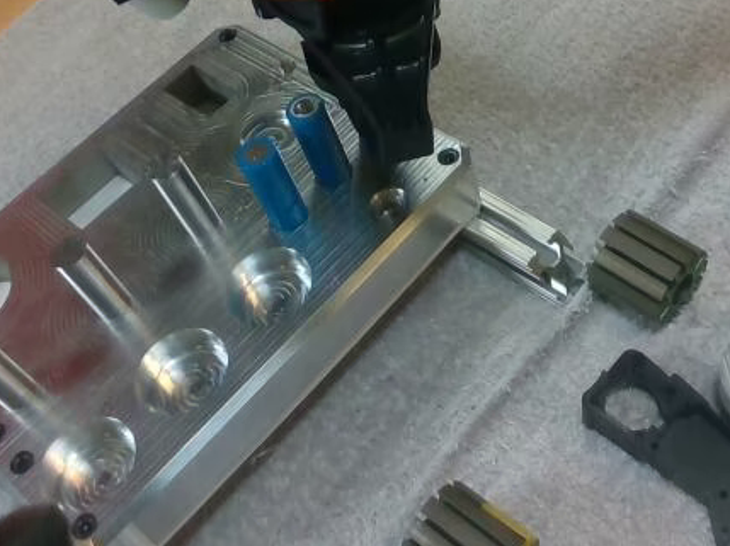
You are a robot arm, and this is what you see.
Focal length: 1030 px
> If I'm facing the camera, should I look to my left or right of the metal fixture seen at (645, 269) to find the blue cylinder seen at (310, 121)?
Right.
> Approaching the metal fixture to sweep it apart from the blue cylinder seen at (310, 121): come at it from the right or left, in camera terms?
Left.
> Reading the photo row by row from the top, which of the blue cylinder seen at (310, 121) or the metal fixture would you reach first?
The blue cylinder.
> Should a planner that only sees the left half of the picture be able to grasp the machined aluminium fixture plate seen at (162, 329)?
Yes.
